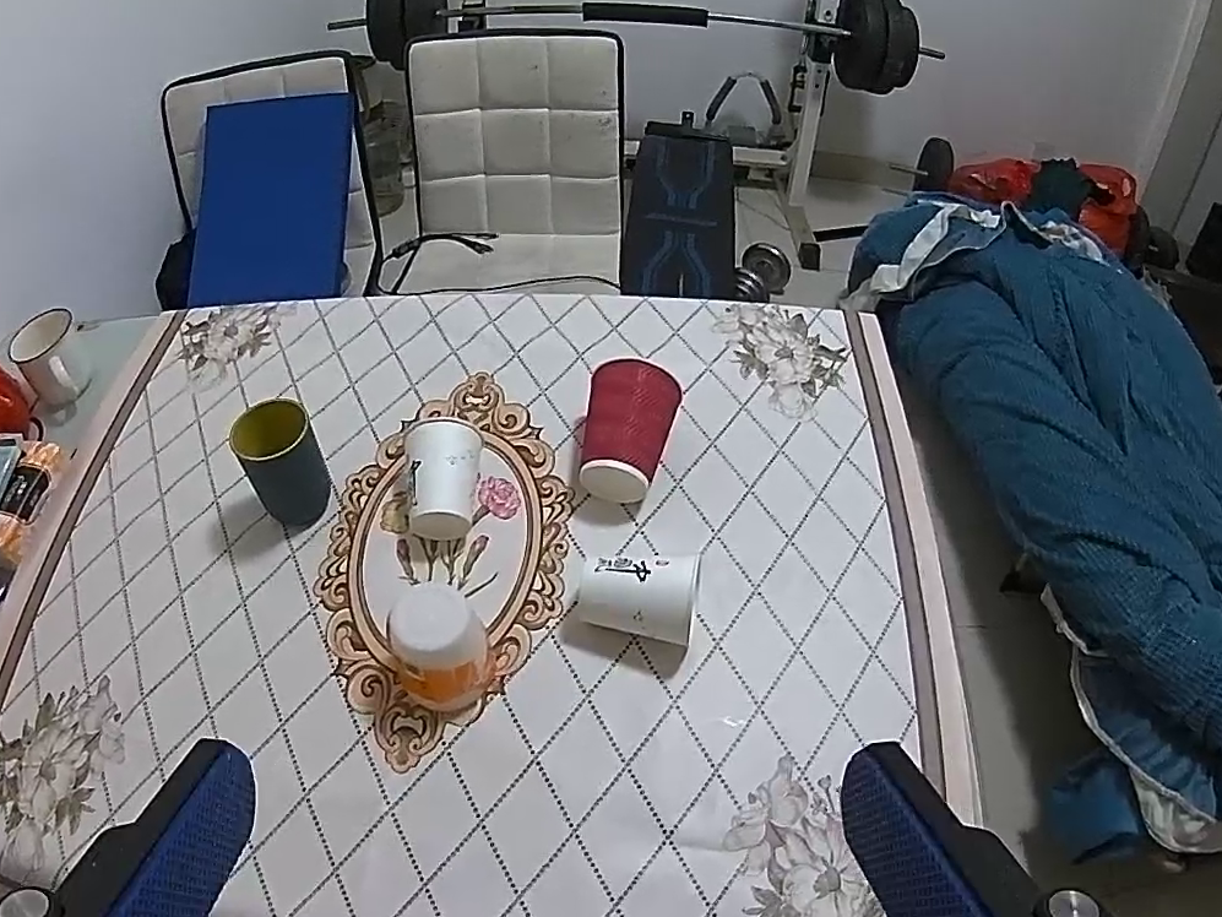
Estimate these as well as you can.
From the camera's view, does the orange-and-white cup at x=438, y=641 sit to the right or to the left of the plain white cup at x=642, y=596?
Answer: left
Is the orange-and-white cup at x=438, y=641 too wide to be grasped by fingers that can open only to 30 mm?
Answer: yes
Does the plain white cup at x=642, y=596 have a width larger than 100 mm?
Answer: no
